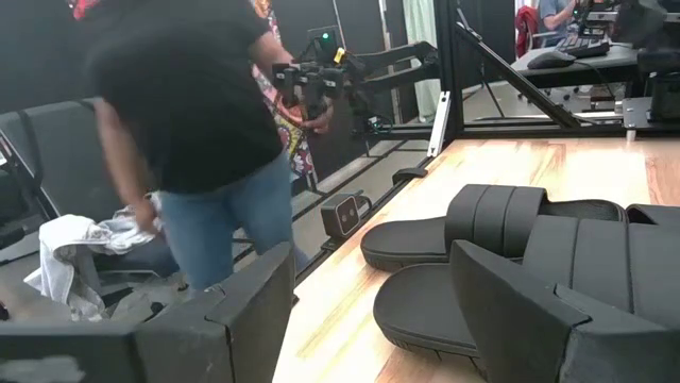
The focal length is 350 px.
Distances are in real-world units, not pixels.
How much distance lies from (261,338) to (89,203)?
129.1cm

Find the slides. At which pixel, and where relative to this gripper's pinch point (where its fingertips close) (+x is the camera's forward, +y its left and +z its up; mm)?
[478,229], offset (188, -108, -12)

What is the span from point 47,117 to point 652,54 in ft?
4.724

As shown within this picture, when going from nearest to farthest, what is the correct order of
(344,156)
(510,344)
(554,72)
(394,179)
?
(510,344)
(394,179)
(554,72)
(344,156)

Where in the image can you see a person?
(181, 117)

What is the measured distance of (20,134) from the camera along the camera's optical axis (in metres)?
0.986

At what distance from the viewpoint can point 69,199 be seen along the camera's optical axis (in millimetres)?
1068

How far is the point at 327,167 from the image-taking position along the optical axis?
10.298 feet

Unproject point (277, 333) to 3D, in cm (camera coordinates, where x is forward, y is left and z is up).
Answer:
(8.6, 1.6, -3.5)

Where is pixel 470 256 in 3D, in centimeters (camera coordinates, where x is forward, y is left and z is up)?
(9.3, -3.5, -1.7)

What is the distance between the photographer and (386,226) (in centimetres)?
43.4

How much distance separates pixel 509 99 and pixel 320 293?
2.226 ft

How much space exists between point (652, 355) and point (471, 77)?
2.579ft

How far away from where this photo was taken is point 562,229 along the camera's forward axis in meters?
0.207

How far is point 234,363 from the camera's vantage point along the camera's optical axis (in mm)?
62

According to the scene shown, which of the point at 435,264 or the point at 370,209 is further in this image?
the point at 370,209

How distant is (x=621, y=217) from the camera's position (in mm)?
266

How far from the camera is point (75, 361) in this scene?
37 mm

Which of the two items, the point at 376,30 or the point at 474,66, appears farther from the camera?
the point at 376,30
